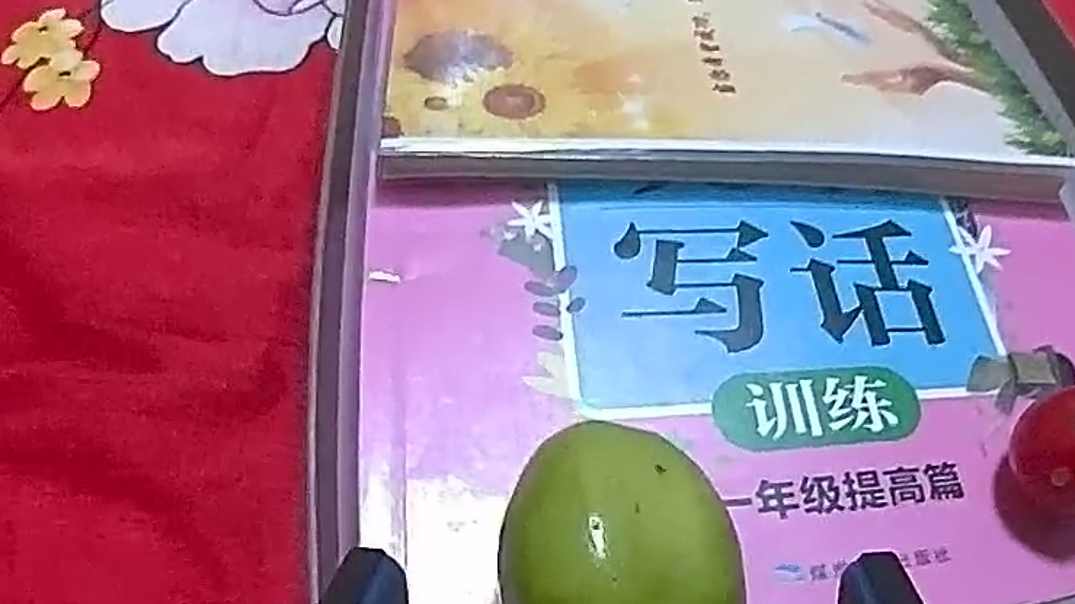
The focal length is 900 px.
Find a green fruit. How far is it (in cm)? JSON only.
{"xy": [621, 574], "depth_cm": 14.1}
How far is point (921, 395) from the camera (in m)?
0.213
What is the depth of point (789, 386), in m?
0.209
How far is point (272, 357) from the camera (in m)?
0.194
